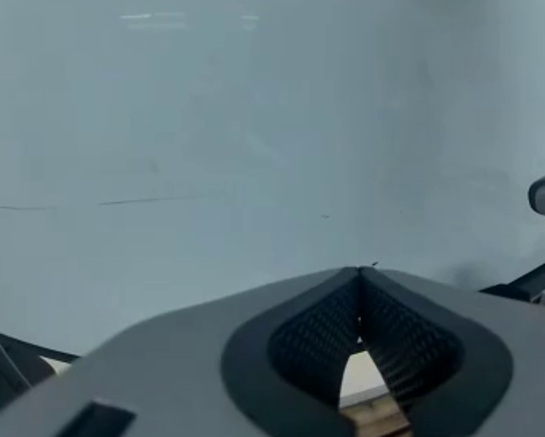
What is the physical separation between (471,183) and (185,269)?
32.1cm

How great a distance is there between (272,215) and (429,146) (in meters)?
0.17

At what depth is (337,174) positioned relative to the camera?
0.677 feet

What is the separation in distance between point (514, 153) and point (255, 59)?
13.44 inches

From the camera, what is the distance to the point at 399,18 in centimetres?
14.7

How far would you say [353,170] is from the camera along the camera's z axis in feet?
0.68

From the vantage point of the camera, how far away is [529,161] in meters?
0.21

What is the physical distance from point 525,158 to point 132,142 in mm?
466

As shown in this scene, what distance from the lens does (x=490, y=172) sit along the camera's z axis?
8.39 inches

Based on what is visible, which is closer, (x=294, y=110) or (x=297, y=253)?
(x=294, y=110)

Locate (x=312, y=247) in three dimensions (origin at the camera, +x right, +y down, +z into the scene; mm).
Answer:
(37, 28, 234)

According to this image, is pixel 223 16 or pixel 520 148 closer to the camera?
pixel 223 16

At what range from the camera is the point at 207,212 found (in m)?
0.22

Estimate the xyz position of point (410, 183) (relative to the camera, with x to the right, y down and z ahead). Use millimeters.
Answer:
(137, -31, 213)

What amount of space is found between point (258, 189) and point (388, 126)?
0.433 ft

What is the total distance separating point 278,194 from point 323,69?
11.5cm

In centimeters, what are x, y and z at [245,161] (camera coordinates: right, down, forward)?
(-2.3, -4.6, 20.0)

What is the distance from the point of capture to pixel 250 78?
0.569ft

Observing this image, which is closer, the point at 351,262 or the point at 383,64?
the point at 383,64

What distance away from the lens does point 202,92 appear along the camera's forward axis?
0.18 m

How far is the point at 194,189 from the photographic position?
20.9cm
